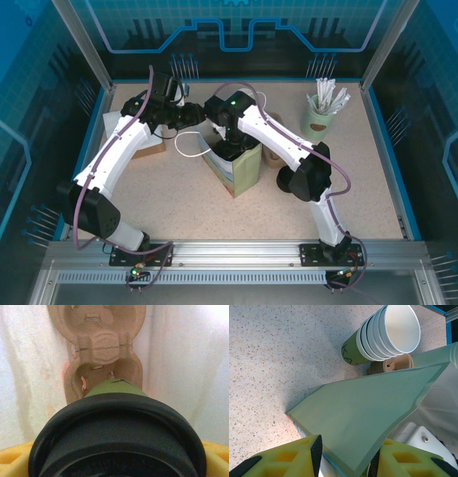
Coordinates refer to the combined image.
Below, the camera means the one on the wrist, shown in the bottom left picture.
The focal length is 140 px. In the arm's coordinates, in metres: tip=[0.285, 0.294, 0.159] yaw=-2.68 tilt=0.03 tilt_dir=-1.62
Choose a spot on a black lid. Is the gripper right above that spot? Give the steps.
Black lid: at (118, 430)
Going straight down, the gripper lands at: (114, 375)
Offset right in the image: about 0.000 m
Offset up in the image: about 0.034 m (measured in the arm's xy plane; from this camera angle, the point appears below the landing spot)
Image right, in the arm's axes = (cos(yaw), sin(yaw)) = (cos(-2.68), sin(-2.68)) = (-0.895, -0.445)
Image up, in the arm's axes = (-sin(yaw), cos(yaw)) = (0.445, -0.895)
Move = offset right * image right + offset up * image up = 0.000 * (-0.895, -0.445) + 0.034 * (0.445, -0.895) = (0.015, -0.030) m
Goal = tip + move = (0.285, 0.294) + (0.015, -0.030) = (0.300, 0.264) m
Distance to move = sqrt(0.015^2 + (-0.030)^2) = 0.034 m
Lined up (within 0.02 m)? 0.034 >= 0.02, so no
